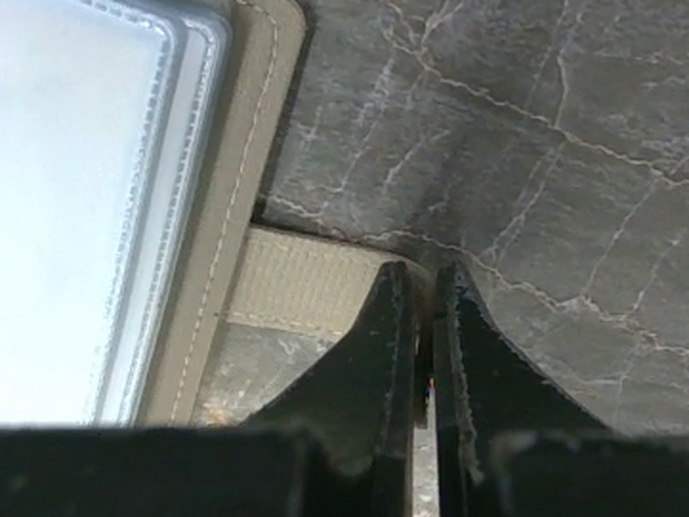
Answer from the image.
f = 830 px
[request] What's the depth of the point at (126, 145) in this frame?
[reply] 136 millimeters
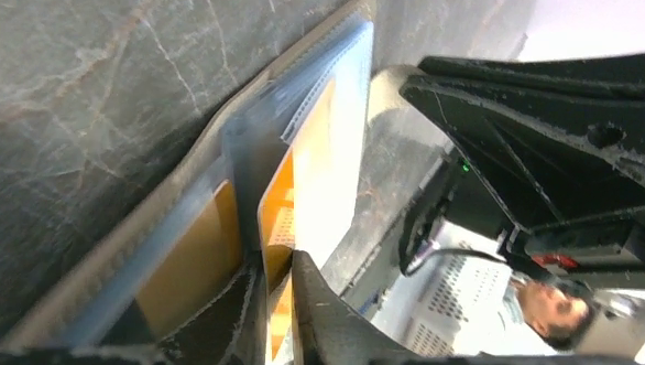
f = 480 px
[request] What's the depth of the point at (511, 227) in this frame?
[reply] 441 millimeters
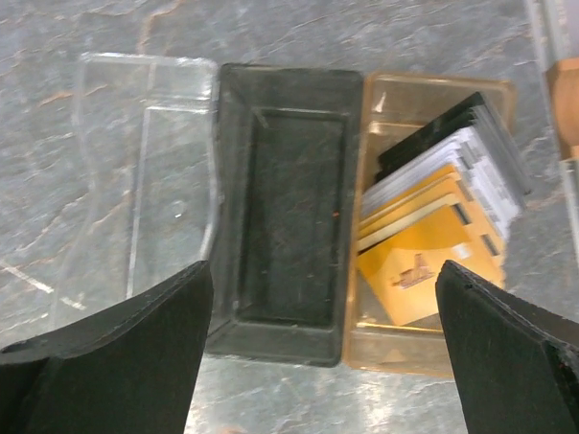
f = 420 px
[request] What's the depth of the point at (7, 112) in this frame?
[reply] 317 millimeters
